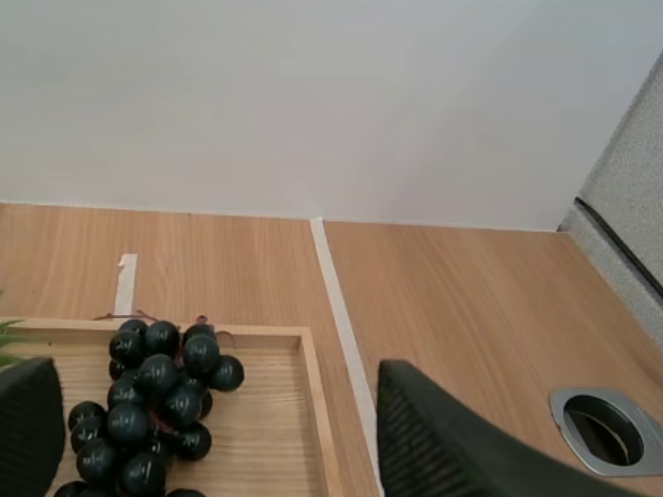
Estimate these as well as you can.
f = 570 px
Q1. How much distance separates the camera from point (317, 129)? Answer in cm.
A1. 47.0

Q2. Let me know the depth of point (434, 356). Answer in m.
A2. 0.437

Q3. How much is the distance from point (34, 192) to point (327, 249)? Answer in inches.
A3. 10.0

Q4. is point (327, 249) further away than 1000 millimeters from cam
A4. no

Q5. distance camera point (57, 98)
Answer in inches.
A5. 16.0

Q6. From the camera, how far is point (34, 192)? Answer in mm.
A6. 456

